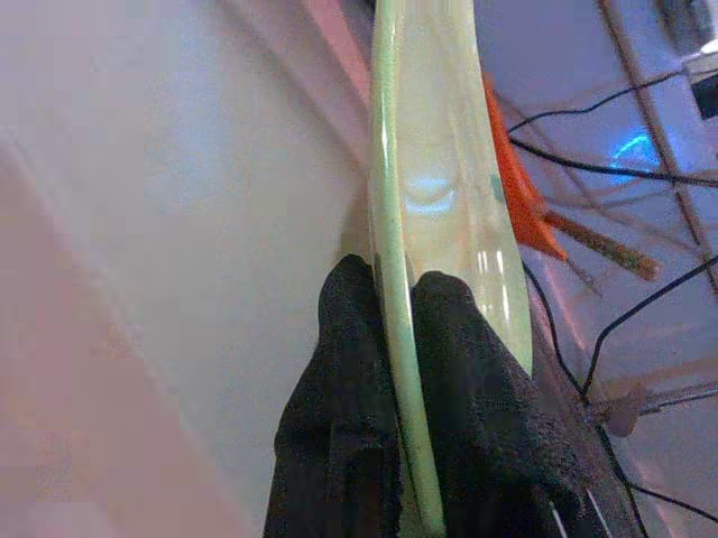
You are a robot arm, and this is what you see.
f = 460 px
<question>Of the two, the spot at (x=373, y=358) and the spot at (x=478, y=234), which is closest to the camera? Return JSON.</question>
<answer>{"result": "spot at (x=373, y=358)"}</answer>
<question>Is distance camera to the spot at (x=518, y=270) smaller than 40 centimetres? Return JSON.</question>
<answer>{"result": true}</answer>
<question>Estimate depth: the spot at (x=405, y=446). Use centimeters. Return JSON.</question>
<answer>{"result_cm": 6.5}</answer>
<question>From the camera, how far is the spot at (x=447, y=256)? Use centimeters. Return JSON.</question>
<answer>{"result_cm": 17.1}</answer>
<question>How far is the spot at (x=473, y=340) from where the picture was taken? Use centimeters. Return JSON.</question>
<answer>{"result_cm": 6.8}</answer>
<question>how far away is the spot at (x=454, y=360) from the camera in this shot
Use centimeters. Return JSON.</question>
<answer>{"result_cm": 6.5}</answer>
